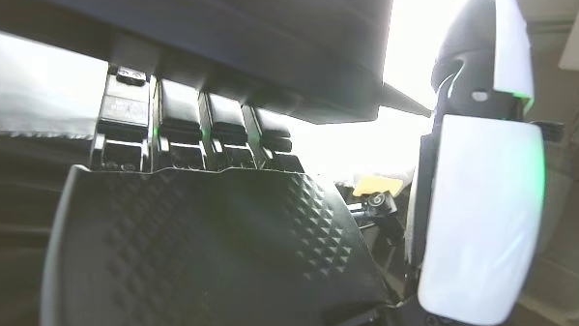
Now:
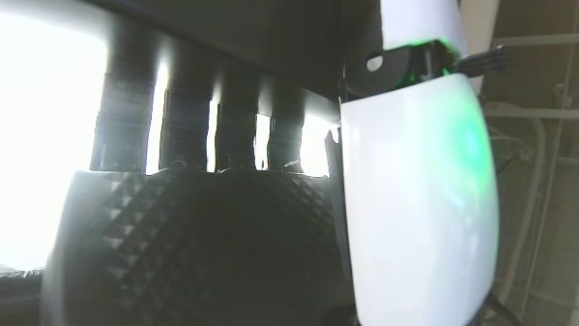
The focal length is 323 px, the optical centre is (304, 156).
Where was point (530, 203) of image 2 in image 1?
out of view
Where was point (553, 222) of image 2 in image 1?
out of view
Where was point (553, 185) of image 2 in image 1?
out of view
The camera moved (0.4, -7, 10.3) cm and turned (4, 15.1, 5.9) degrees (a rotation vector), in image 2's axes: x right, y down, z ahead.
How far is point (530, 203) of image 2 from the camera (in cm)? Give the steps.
In image 1: out of view, so can't triangulate
Estimated depth ≈ 185.5 cm
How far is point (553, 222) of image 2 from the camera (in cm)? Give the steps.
In image 1: out of view, so can't triangulate
Estimated depth ≈ 183.9 cm
